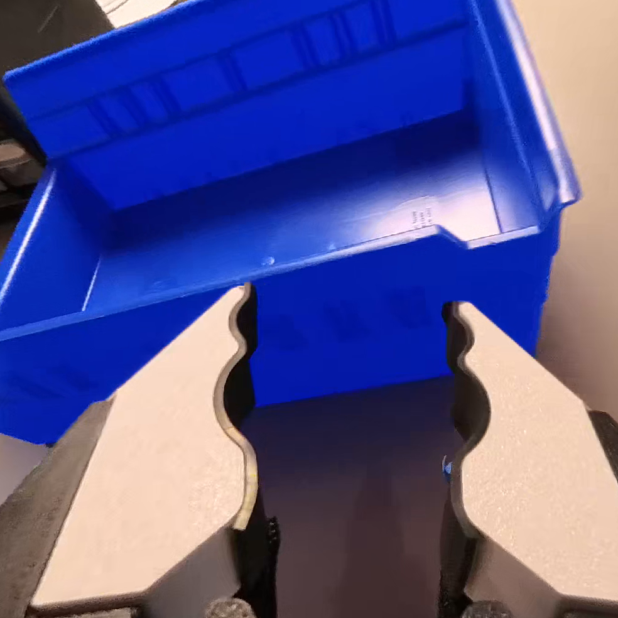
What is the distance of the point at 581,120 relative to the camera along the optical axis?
27.6 cm

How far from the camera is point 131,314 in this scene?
0.167m

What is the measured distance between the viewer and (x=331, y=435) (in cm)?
22.4

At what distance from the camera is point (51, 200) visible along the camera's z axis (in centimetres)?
32.7

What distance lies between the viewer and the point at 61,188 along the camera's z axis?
1.103ft

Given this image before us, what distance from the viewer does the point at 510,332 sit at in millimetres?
173

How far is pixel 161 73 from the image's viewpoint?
0.301 m

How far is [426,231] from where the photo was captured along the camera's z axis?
134 millimetres

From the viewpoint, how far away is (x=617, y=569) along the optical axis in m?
0.060
